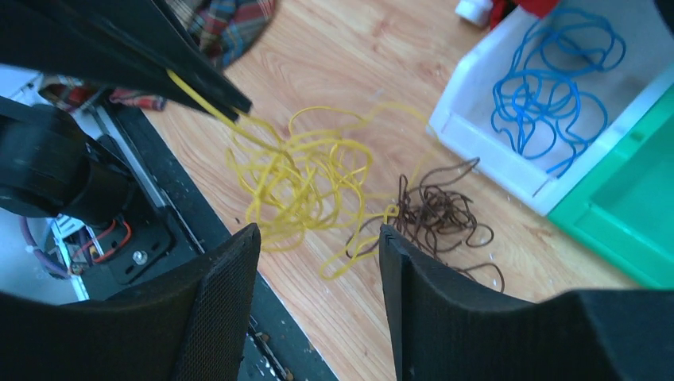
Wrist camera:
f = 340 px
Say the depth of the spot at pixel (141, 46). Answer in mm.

100 millimeters

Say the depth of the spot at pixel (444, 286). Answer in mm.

80 millimeters

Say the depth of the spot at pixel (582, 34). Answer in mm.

312 millimeters

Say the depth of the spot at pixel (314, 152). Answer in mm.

357 millimeters

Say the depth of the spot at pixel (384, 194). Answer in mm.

325 millimeters

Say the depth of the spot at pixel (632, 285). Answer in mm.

251 millimeters

